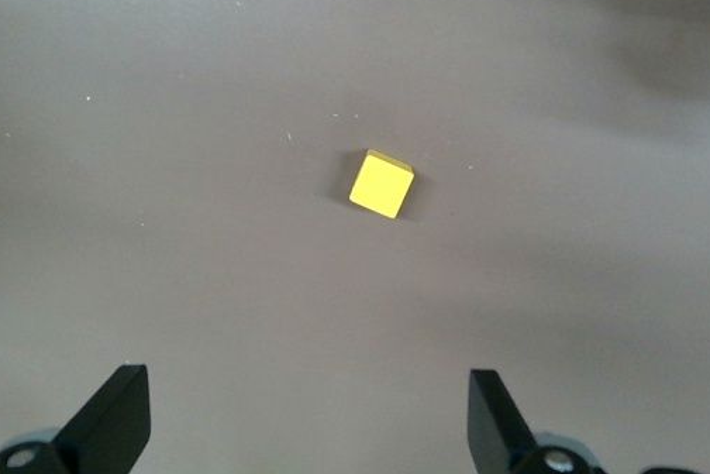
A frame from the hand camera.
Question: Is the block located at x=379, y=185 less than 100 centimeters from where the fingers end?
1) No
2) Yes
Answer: 2) Yes

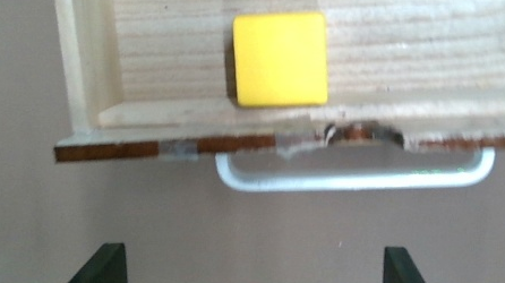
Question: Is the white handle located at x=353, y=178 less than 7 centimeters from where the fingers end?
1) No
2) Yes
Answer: 1) No

